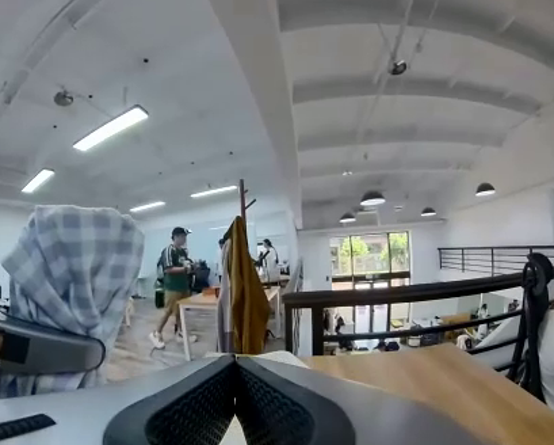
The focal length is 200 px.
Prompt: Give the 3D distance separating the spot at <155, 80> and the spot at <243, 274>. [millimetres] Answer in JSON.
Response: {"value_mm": 2958}

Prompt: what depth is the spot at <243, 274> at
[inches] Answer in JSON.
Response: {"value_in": 43.5}

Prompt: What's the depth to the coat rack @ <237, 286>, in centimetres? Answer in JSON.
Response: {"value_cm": 107.4}

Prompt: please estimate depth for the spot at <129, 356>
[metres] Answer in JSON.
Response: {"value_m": 1.915}

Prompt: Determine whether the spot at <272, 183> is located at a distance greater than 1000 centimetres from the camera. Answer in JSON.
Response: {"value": false}

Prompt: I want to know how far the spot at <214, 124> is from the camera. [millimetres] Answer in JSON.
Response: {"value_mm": 3619}

